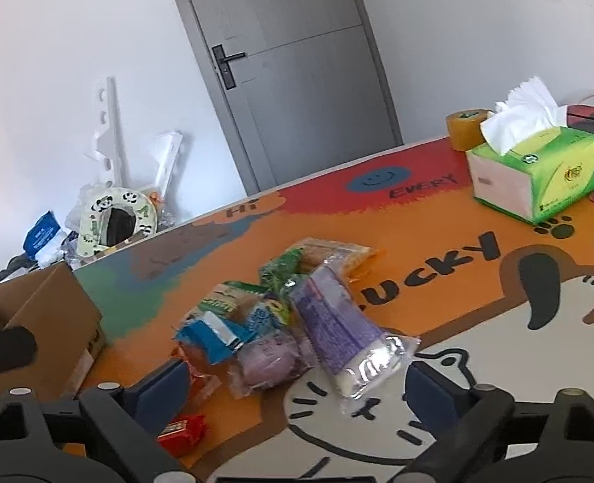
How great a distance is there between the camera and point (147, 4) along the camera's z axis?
165.0cm

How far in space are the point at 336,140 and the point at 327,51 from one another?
0.47 metres

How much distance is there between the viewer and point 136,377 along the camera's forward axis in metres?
0.32

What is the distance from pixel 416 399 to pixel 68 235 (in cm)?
203.8

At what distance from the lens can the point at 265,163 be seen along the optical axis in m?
2.05

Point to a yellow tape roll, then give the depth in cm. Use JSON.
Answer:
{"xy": [468, 129], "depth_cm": 55.8}

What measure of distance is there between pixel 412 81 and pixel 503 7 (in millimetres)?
807

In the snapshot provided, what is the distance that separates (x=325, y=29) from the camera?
1.83 meters

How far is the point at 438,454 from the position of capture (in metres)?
0.06

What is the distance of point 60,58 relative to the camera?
5.466 feet

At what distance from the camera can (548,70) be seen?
784mm

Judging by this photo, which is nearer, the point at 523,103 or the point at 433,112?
the point at 523,103

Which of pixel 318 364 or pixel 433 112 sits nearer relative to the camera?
pixel 318 364

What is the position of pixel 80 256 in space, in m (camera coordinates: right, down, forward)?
(-1.016, 0.057, 1.725)

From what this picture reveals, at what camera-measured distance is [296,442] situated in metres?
0.22

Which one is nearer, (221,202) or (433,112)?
(433,112)

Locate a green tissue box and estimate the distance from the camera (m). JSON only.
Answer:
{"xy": [539, 169], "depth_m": 0.314}

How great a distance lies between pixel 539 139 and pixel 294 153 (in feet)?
5.79

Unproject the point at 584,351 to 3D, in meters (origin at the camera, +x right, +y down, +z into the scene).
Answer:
(0.179, 0.065, 0.201)

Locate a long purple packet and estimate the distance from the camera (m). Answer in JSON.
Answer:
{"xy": [339, 330], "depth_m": 0.254}
